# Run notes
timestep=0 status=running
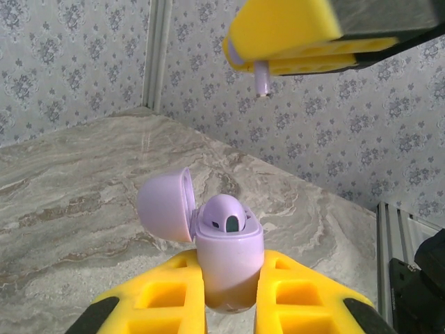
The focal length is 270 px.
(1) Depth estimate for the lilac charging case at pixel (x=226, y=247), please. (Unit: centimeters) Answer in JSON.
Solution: {"value_cm": 7}
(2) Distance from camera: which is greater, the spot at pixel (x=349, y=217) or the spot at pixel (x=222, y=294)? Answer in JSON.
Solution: {"value": "spot at pixel (x=349, y=217)"}
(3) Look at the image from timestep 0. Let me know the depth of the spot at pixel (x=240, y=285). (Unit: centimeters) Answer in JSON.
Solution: {"value_cm": 7}
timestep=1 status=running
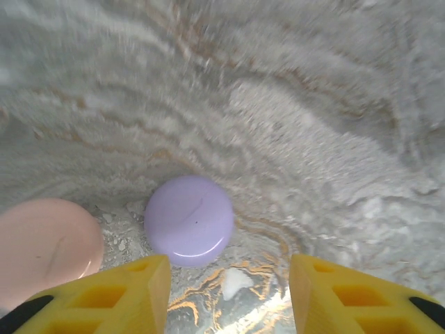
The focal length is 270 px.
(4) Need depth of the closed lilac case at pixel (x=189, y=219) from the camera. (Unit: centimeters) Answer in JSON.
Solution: {"value_cm": 14}
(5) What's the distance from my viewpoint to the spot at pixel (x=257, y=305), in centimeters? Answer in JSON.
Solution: {"value_cm": 17}
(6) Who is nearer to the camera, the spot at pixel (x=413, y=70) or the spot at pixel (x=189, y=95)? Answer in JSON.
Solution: {"value": "spot at pixel (x=189, y=95)"}
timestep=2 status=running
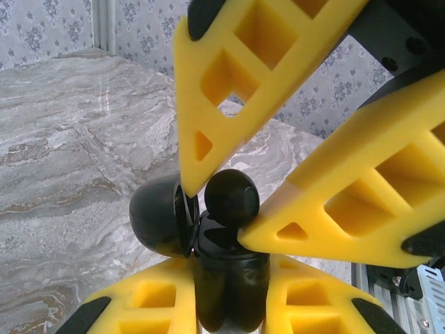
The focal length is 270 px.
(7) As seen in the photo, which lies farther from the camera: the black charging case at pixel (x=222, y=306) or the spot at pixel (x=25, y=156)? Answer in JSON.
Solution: {"value": "spot at pixel (x=25, y=156)"}
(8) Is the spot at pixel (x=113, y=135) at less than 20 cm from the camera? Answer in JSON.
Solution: {"value": false}
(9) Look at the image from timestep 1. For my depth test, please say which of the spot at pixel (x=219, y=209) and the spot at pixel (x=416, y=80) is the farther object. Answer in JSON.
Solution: {"value": "spot at pixel (x=416, y=80)"}
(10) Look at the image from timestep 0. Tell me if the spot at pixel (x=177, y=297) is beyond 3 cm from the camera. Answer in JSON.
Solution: {"value": true}
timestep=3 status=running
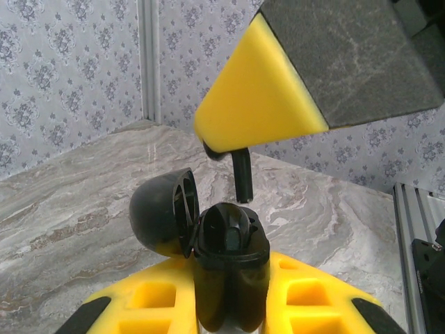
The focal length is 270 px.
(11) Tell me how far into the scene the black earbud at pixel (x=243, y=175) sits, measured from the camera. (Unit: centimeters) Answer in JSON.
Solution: {"value_cm": 10}
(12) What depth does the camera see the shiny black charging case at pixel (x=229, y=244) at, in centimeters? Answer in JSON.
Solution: {"value_cm": 7}
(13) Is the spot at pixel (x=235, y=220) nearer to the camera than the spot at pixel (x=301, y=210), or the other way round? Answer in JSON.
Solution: {"value": "spot at pixel (x=235, y=220)"}
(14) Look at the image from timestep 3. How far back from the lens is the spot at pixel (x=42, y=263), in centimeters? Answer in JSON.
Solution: {"value_cm": 37}
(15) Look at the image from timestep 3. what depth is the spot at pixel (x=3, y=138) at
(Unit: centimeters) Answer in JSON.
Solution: {"value_cm": 52}
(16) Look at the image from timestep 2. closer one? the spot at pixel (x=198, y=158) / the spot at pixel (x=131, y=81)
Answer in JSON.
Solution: {"value": "spot at pixel (x=198, y=158)"}
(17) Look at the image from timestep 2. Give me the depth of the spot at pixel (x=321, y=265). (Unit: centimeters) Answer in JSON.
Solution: {"value_cm": 36}
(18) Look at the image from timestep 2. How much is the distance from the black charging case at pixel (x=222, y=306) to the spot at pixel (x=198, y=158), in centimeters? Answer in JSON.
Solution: {"value_cm": 4}
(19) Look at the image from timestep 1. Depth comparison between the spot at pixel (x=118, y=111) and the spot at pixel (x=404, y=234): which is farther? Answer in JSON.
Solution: {"value": "spot at pixel (x=404, y=234)"}
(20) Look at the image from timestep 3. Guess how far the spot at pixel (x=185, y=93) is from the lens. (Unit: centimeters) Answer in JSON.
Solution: {"value_cm": 82}
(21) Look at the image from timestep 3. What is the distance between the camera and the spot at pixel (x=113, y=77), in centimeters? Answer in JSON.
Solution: {"value_cm": 72}
